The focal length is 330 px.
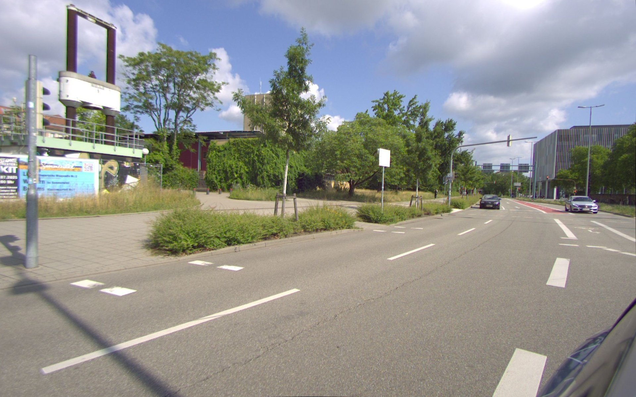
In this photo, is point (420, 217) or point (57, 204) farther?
point (420, 217)

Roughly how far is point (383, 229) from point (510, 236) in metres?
4.40

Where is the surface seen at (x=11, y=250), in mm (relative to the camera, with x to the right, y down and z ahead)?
(-6071, 1077, 6597)

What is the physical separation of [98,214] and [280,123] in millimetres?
7282

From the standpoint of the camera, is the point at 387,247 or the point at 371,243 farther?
the point at 371,243

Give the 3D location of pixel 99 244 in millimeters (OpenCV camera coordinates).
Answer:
(-4873, 1090, 7495)

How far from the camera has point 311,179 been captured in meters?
37.4

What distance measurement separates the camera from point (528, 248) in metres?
9.04

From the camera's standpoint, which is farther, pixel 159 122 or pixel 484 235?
pixel 159 122

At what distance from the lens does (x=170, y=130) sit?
41702 mm

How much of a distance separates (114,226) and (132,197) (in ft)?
14.3

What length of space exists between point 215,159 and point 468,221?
89.8ft

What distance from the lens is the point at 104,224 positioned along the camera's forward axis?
993 cm

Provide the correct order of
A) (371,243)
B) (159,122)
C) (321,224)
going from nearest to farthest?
(371,243) → (321,224) → (159,122)

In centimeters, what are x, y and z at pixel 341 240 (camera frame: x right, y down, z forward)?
(82, 129, 976)

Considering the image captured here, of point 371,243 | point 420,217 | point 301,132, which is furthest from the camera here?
point 420,217

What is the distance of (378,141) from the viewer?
32235 mm

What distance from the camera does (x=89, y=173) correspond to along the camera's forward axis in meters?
13.7

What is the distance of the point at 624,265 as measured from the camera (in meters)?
6.97

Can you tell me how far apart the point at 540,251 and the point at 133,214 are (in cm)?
1319

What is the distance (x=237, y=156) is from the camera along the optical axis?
36.1 m

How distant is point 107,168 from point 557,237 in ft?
61.9

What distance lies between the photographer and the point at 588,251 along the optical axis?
28.2ft
